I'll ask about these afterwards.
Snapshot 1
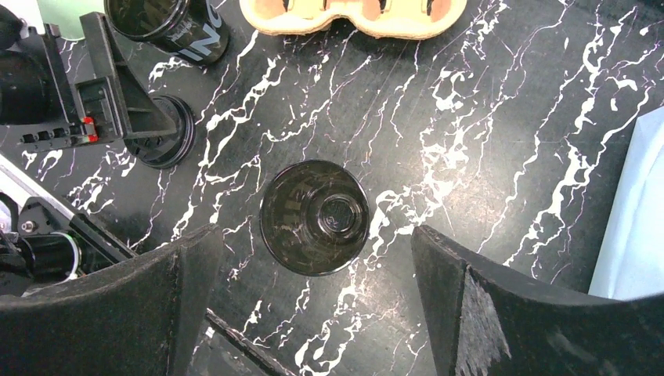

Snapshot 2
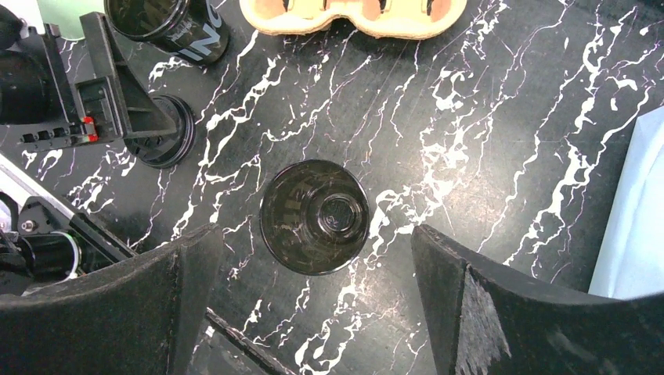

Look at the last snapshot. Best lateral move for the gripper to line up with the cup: left.
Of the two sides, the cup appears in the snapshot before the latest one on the left.
